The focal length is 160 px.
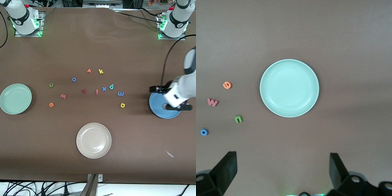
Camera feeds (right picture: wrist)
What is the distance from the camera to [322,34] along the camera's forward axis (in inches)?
19.96

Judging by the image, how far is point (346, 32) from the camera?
0.503 metres

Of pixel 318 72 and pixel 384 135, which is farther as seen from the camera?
pixel 384 135

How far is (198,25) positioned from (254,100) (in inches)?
11.90

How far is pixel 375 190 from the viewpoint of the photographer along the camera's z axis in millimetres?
100

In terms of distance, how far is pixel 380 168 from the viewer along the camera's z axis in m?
0.625

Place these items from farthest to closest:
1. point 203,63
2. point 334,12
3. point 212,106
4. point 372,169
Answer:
1. point 372,169
2. point 212,106
3. point 203,63
4. point 334,12

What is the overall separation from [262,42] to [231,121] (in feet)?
1.019

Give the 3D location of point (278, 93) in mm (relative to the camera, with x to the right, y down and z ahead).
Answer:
(-55, -15, 553)

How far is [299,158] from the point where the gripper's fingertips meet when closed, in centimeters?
49.8

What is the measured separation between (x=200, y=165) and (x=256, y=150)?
0.824 feet

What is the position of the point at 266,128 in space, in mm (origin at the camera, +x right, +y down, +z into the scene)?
(-102, 115, 596)

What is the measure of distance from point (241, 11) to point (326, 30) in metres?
0.277

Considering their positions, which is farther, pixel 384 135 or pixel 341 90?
pixel 384 135

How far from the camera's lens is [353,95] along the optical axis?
1.816ft

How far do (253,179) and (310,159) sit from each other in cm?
25.6

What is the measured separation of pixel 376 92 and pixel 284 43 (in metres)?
0.359

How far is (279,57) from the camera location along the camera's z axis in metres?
0.528

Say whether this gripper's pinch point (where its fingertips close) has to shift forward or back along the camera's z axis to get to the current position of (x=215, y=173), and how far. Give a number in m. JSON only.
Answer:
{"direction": "back", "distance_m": 0.050}

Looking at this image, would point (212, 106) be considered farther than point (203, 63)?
Yes

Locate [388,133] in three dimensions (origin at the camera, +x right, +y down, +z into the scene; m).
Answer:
(0.355, 0.133, 0.586)

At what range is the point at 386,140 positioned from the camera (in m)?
0.594

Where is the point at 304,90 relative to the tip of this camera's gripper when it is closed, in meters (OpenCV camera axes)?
(0.047, -0.085, 0.384)

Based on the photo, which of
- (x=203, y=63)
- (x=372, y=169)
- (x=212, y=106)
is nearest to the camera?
(x=203, y=63)

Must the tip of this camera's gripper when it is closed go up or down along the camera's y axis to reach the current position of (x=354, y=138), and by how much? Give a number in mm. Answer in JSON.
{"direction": "down", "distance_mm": 94}

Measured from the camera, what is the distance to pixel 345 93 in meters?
0.552

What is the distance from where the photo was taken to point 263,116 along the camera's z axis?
585mm
